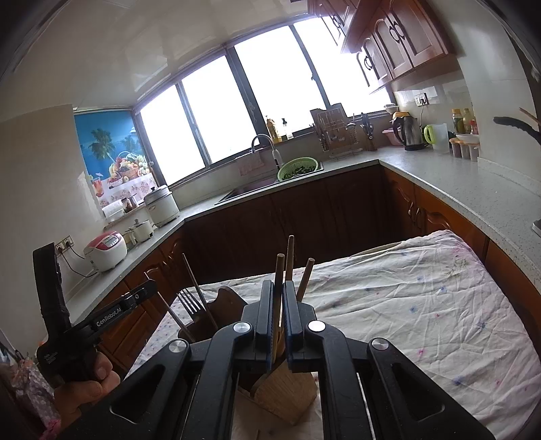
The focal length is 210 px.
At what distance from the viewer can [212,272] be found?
168.7 cm

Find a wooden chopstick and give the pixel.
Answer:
[279, 271]

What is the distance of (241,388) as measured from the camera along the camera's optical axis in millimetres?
159

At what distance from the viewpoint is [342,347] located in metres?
0.06

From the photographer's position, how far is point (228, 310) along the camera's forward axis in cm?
22.0

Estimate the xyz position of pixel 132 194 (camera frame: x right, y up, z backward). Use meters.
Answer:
(-1.463, 0.392, -1.745)

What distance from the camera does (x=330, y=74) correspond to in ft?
4.77

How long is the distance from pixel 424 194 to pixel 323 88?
1479 mm

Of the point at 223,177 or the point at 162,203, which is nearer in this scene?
the point at 162,203

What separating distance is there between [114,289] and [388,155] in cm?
171.0

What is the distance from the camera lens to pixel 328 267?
0.46m

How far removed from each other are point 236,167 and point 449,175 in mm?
1656

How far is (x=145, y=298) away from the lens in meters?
0.20

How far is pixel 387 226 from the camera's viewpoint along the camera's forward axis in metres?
1.23

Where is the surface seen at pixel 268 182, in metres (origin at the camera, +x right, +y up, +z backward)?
(-0.050, 0.385, -1.570)

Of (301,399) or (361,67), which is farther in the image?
(361,67)

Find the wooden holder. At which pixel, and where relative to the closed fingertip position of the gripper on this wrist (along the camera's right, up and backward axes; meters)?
[284,396], offset (0.008, -0.126, -0.030)

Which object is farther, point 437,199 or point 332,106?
point 332,106

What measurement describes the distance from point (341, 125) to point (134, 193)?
2.03 metres
